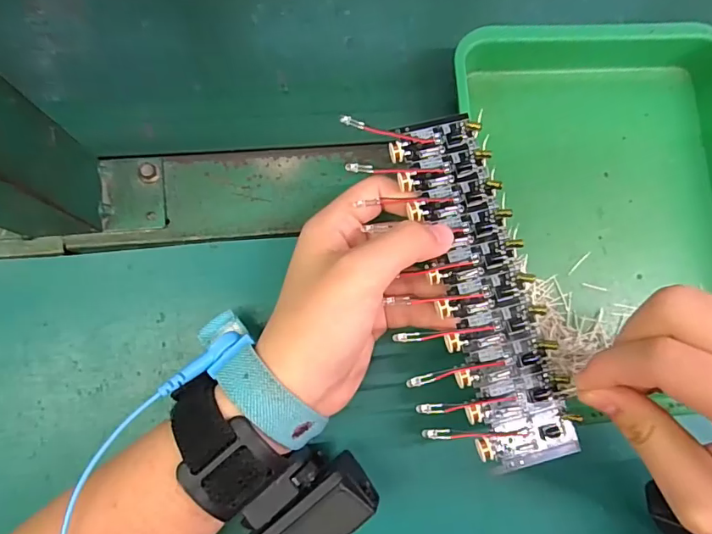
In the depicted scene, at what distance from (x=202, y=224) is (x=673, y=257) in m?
0.268

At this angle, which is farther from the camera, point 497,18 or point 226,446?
point 497,18

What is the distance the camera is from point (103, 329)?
10.04 inches

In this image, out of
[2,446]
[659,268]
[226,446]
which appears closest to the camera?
[226,446]

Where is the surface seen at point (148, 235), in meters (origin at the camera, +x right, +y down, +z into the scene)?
(-0.111, -0.017, 0.263)

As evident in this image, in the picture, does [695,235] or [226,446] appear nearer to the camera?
[226,446]

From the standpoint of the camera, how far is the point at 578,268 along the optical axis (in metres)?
0.274

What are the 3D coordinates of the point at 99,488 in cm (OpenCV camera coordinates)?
(-10.2, 8.8, 19.5)

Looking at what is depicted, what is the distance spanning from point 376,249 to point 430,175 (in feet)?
0.203

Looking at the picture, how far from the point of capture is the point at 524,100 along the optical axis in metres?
0.287

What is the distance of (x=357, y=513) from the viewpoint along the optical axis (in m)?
0.216

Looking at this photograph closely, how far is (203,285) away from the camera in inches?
10.31

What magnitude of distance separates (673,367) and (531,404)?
64 mm

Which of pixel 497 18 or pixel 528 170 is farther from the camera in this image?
pixel 497 18

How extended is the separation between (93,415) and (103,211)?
0.105 metres

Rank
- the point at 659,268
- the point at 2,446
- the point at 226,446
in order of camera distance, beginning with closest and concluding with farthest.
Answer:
the point at 226,446, the point at 2,446, the point at 659,268

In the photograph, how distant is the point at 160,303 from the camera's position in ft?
0.851

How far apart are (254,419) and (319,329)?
0.045 m

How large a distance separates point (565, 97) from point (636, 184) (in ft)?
0.214

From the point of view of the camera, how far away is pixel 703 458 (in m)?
0.174

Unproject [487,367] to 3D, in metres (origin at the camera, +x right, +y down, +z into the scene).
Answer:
(0.058, 0.044, 0.217)

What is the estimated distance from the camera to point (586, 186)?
0.928ft

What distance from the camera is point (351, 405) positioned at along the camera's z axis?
261mm
